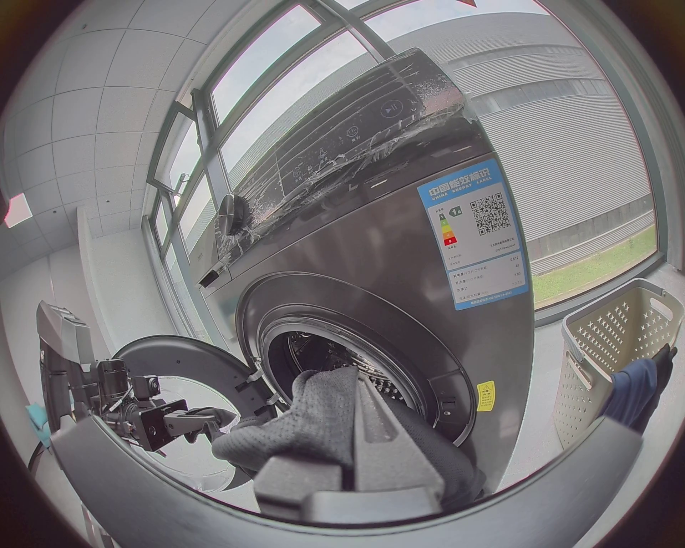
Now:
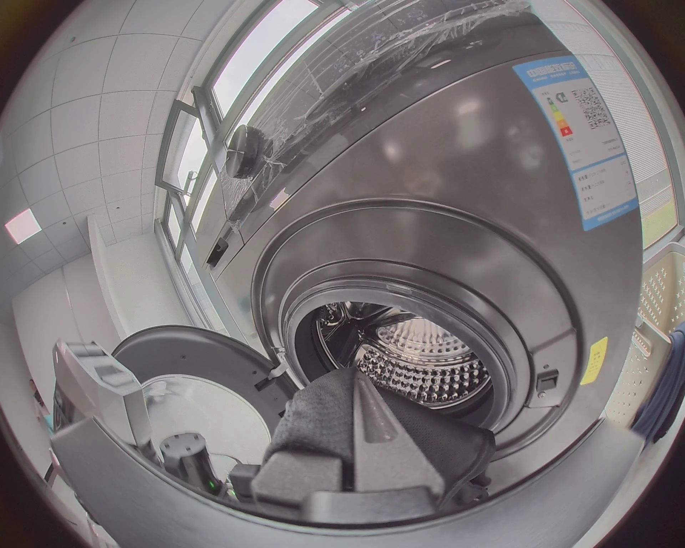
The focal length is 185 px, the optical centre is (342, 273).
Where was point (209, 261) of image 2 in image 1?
[201, 283]
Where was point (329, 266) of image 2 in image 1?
[293, 306]
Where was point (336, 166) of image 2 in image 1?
[294, 248]
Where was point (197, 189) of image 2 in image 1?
[188, 191]
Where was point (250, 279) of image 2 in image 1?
[236, 304]
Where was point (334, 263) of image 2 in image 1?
[296, 305]
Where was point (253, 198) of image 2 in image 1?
[239, 251]
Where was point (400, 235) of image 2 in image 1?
[333, 297]
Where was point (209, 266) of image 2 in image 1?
[201, 286]
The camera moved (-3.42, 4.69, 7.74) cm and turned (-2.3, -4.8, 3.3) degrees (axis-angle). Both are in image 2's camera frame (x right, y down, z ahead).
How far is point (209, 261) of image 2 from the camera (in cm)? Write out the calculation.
Same point in image 1: (201, 283)
Lens distortion: too large to triangulate
Depth by eye ≈ 31.2 cm
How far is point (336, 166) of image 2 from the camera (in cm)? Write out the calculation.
Same point in image 1: (294, 248)
Lens distortion: too large to triangulate
Depth by eye ≈ 12.8 cm
